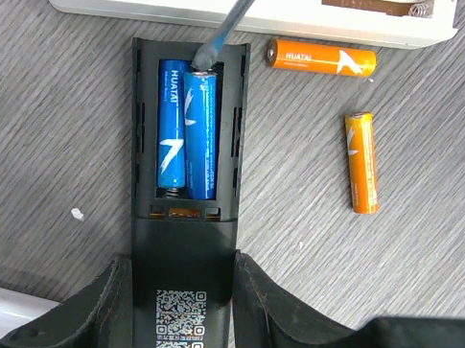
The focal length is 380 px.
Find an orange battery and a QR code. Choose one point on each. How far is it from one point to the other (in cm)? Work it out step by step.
Orange battery: at (284, 55), depth ≈ 14.0 cm
QR code: at (179, 309), depth ≈ 14.1 cm
Offset in the image plane ≈ 10.3 cm
Depth offset = 14.1 − 14.0 = 0.1 cm
Straight-line distance = √(offset in the image plane² + depth offset²) = √(10.3² + 0.1²) = 10.3 cm
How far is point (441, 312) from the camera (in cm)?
19.6
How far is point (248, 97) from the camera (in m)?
0.149
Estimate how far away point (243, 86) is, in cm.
12.7
